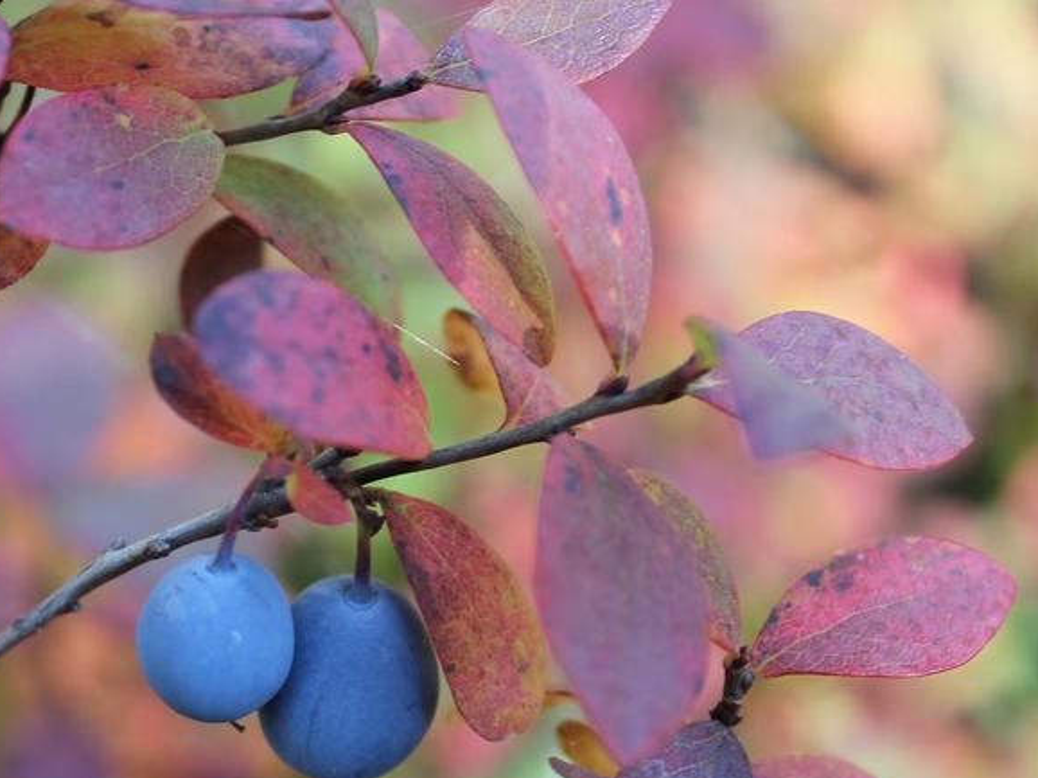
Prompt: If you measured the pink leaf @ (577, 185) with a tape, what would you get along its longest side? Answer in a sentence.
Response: In the real world, the longest dimension of the pink leaf @ (577, 185) is about 1.6 cm.

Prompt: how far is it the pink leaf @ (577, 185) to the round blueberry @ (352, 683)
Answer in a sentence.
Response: As the crow flies, the pink leaf @ (577, 185) to the round blueberry @ (352, 683) is 2.7 cm.

